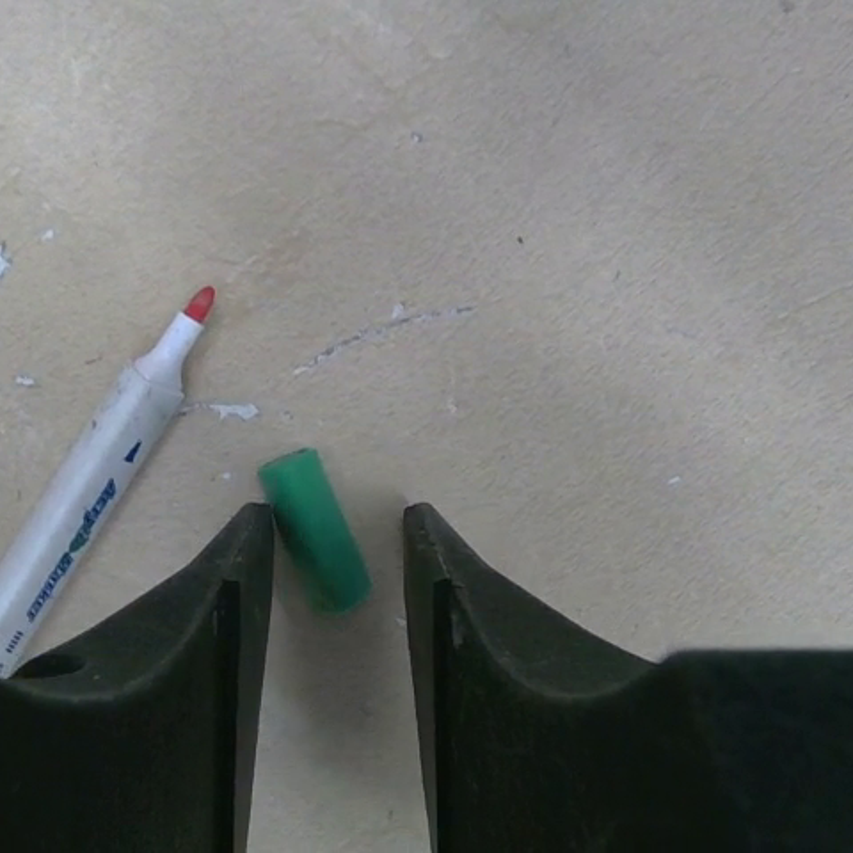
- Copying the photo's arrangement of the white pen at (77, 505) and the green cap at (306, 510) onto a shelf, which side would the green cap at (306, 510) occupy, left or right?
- Right
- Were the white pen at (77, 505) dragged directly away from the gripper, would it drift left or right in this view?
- Left
